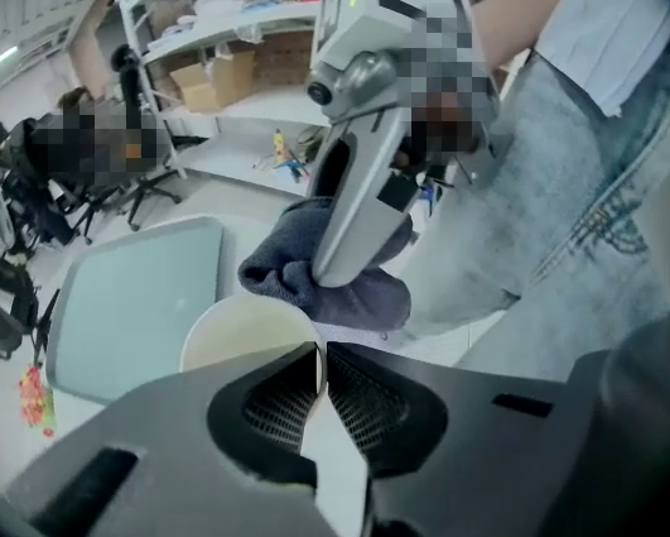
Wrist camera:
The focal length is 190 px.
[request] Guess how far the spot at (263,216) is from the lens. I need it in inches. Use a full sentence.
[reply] The camera sees the spot at (263,216) at a depth of 43 inches.
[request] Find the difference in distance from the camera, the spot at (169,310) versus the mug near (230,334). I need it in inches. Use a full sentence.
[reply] The spot at (169,310) is more remote from the camera than the mug near (230,334) by 2 inches.
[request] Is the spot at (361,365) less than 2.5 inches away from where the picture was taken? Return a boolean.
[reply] False
